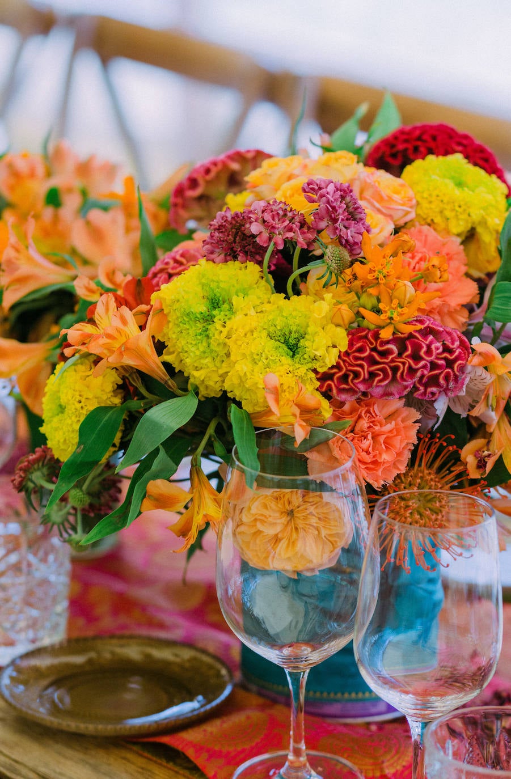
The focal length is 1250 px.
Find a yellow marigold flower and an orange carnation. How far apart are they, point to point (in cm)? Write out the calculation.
Yellow marigold flower: pixel (207, 318), depth ≈ 78.0 cm
Orange carnation: pixel (380, 436), depth ≈ 77.9 cm
Gap across the image ≈ 13.1 cm
Depth gap = 78.0 - 77.9 = 0.1 cm
Distance = √(gap across the image² + depth gap²) = √(13.1² + 0.1²) = 13.1 cm
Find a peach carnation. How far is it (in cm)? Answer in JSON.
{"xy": [291, 531], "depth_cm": 74.1}
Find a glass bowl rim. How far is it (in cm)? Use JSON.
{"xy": [302, 476], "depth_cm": 72.8}
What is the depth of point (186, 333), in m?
0.782
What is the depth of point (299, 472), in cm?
75.1
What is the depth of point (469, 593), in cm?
69.9
